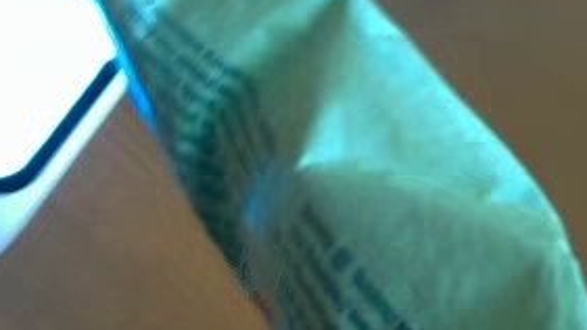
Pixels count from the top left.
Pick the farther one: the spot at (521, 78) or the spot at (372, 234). the spot at (521, 78)
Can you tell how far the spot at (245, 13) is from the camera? 3.3 in
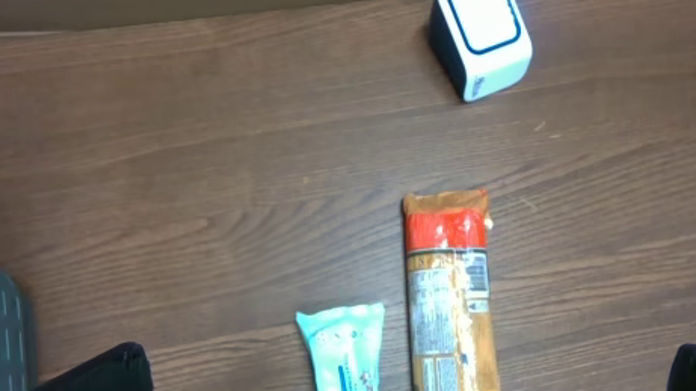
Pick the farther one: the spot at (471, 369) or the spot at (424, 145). the spot at (424, 145)
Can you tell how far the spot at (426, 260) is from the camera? 19.0 in
